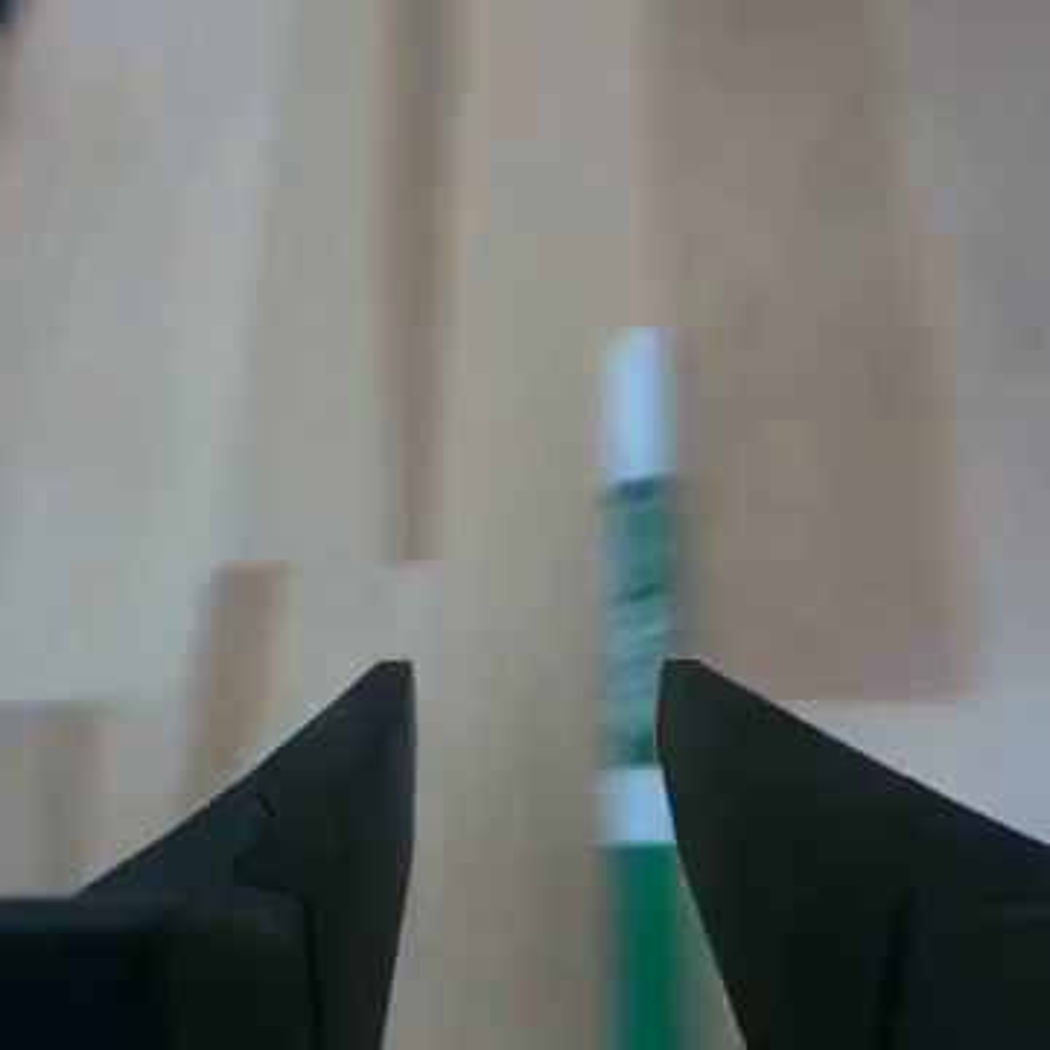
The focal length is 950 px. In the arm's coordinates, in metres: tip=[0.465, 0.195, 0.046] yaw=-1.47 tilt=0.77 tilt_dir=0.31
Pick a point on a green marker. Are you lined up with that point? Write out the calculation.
Green marker: at (640, 441)
Spot straight below the gripper: (575, 763)
Offset right in the picture: about 0.015 m
Offset up in the picture: about 0.058 m
Picture right, in the arm's axes = (cos(yaw), sin(yaw)) = (cos(-1.47), sin(-1.47)) = (0.101, -0.995)
Picture up, in the arm's axes = (-sin(yaw), cos(yaw)) = (0.995, 0.101)
Move = offset right * picture right + offset up * picture up = 0.015 * (0.101, -0.995) + 0.058 * (0.995, 0.101) = (0.059, -0.009) m
Goal = tip + move = (0.465, 0.195) + (0.059, -0.009) = (0.524, 0.186) m
Distance to move = sqrt(0.059^2 + (-0.009)^2) = 0.060 m
Lined up (within 0.02 m)? 0.060 >= 0.02, so no
